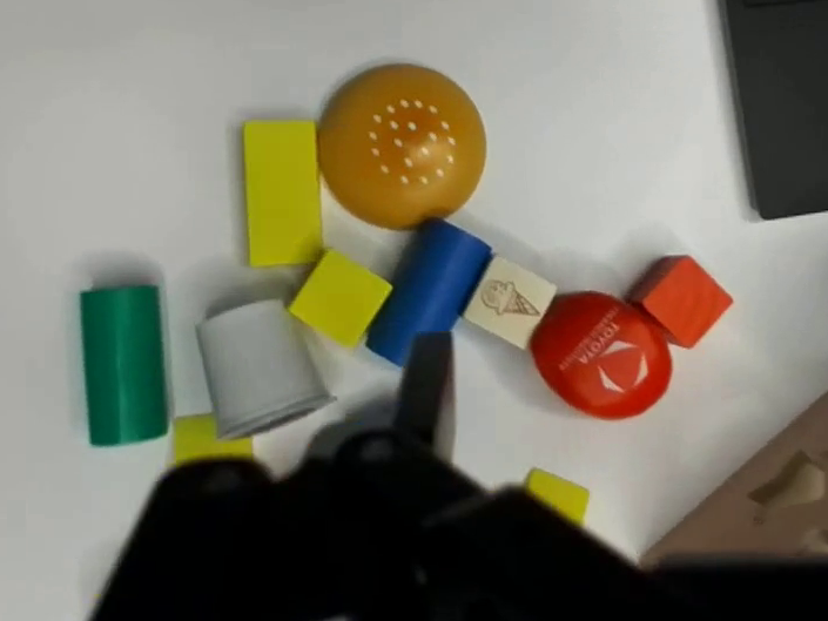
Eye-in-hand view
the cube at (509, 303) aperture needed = 0.030 meters
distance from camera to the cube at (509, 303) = 0.363 meters
